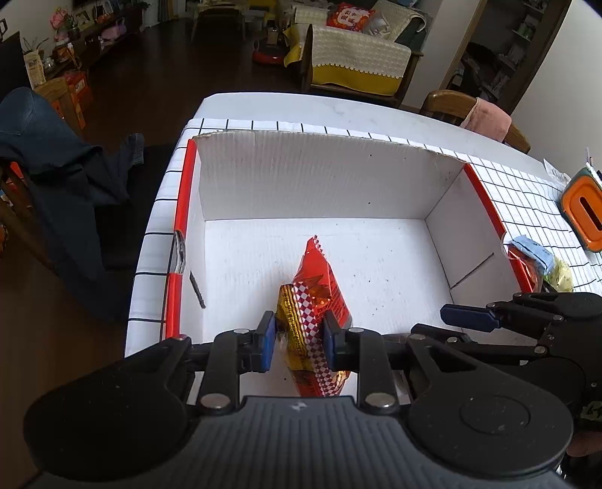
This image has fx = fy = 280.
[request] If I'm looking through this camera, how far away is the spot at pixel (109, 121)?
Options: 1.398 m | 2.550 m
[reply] 1.398 m
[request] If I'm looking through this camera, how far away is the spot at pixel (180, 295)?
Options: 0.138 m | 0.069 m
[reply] 0.138 m
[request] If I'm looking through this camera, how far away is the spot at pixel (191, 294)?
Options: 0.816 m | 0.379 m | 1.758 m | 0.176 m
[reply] 0.176 m
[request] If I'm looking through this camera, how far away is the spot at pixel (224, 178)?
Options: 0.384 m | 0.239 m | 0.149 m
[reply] 0.239 m
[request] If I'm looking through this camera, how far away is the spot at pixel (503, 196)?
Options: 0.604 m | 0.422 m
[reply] 0.422 m
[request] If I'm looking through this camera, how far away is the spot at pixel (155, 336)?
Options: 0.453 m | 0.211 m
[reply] 0.211 m
